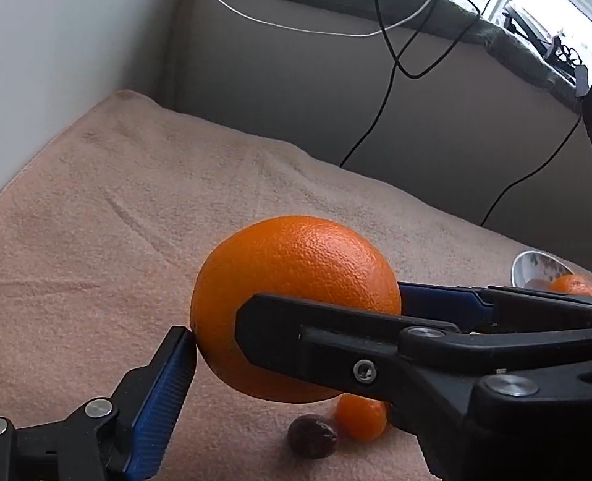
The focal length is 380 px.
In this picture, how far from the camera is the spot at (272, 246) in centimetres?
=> Around 11.1 cm
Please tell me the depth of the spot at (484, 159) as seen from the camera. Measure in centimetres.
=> Around 47.7 cm
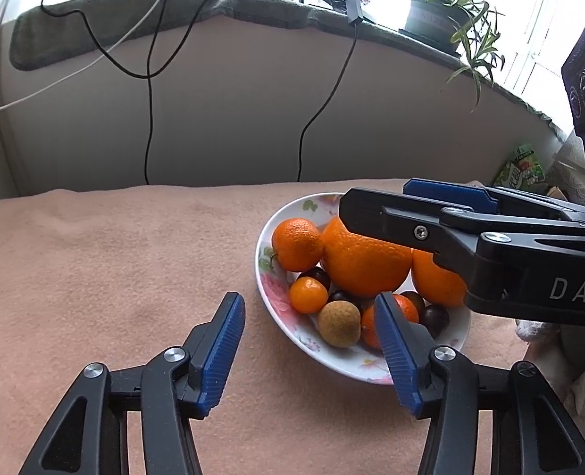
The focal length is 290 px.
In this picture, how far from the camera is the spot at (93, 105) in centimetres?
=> Around 29.0 cm
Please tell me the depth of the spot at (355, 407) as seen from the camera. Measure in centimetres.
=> Around 16.4 cm
